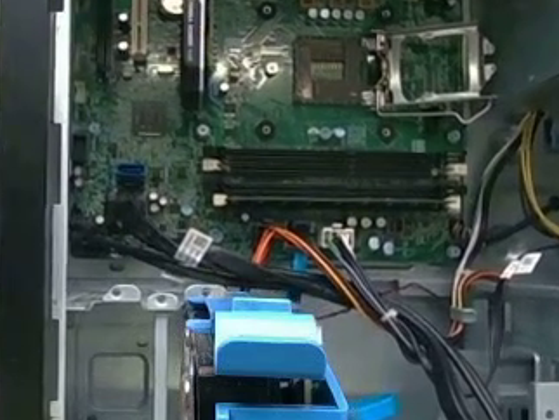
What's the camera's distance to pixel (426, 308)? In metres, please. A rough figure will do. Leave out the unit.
0.44
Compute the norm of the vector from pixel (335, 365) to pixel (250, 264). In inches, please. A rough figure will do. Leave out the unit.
5
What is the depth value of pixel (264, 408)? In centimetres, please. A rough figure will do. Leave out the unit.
10
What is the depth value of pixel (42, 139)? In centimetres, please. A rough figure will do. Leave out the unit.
26
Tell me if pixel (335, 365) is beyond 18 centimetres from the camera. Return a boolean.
True
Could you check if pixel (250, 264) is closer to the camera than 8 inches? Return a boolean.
False
